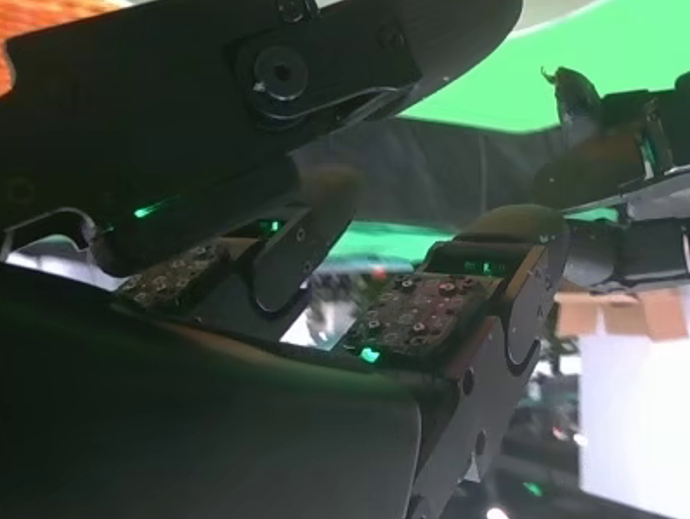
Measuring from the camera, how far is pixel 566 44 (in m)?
0.514

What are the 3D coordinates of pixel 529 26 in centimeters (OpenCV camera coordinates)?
(7.6, -9.6, 26.5)

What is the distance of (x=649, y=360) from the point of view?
2.447 metres

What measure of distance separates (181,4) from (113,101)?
1.4 centimetres

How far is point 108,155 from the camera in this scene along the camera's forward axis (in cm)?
7.4

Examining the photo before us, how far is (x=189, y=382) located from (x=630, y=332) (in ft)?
8.345

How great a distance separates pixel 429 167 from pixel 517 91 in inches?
16.85

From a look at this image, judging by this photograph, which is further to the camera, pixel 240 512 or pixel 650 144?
pixel 650 144

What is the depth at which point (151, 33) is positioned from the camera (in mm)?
76

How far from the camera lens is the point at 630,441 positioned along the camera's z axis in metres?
2.546

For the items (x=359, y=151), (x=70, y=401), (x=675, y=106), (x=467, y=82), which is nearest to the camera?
(x=70, y=401)

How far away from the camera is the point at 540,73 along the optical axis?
0.582m

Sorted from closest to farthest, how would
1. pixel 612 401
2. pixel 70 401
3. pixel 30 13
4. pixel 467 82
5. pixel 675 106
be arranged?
pixel 70 401
pixel 675 106
pixel 30 13
pixel 467 82
pixel 612 401

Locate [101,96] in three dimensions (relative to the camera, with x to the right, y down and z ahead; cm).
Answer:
(-2.5, -1.7, 7.3)

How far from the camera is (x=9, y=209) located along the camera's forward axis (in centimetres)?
7.0

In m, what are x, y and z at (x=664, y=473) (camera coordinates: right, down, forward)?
(1.178, 0.790, 2.401)

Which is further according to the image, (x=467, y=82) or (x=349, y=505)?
(x=467, y=82)

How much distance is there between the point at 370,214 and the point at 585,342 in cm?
201.5

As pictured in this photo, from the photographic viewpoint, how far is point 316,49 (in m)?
0.084

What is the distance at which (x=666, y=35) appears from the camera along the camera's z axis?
0.490m

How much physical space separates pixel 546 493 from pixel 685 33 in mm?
5550

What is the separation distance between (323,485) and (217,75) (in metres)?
0.047

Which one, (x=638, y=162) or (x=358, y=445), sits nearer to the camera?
(x=358, y=445)
